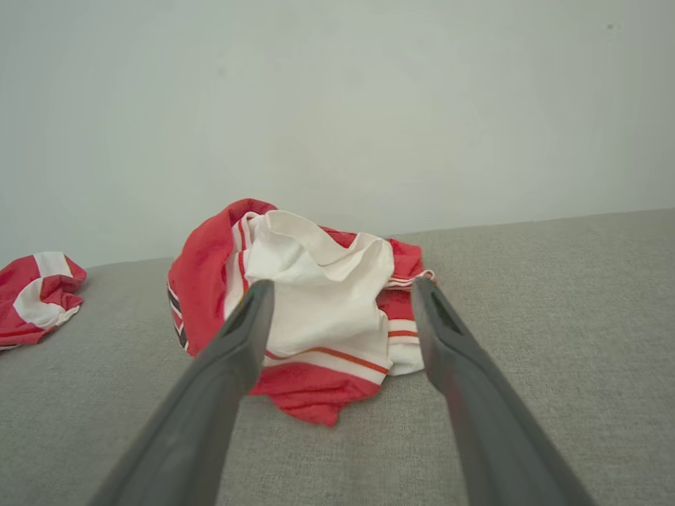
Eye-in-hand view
Depth comparison of the point at (193, 51) and the point at (596, 270): the farther is the point at (193, 51).
From the viewpoint of this photo, the point at (73, 49) is 620 mm away.
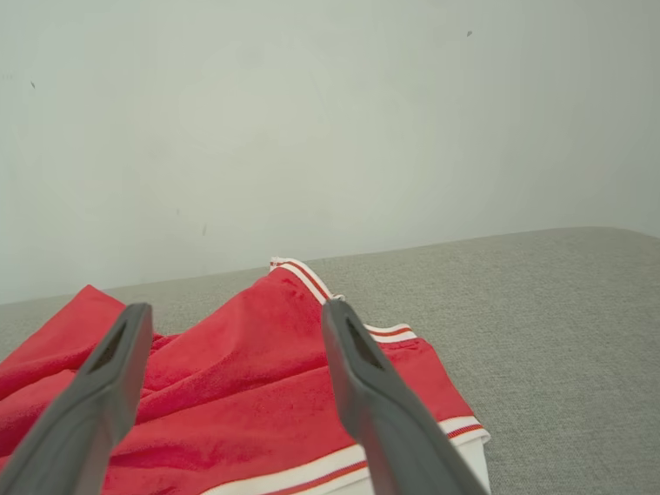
Depth comparison of the point at (398, 262) and the point at (505, 205): the farther is the point at (505, 205).
From the viewpoint of this photo, the point at (165, 444) is 193 mm away.
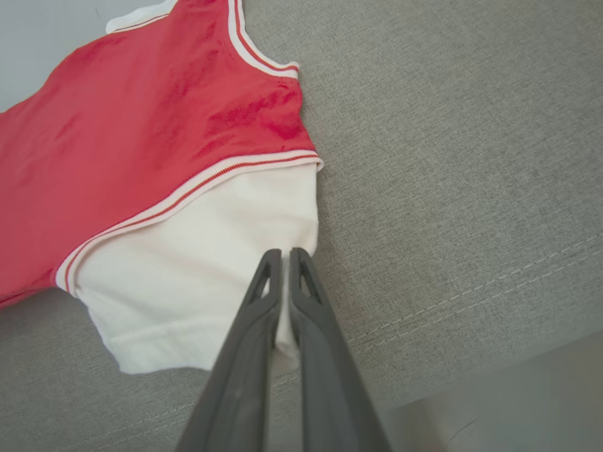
From the viewpoint of this photo, the point at (227, 200) is 166 mm away.
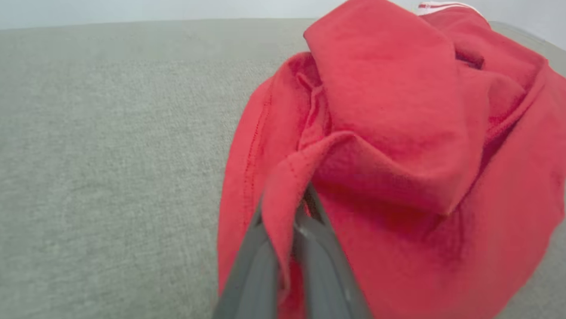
From the viewpoint of this photo, the point at (336, 79) is 181 mm away.
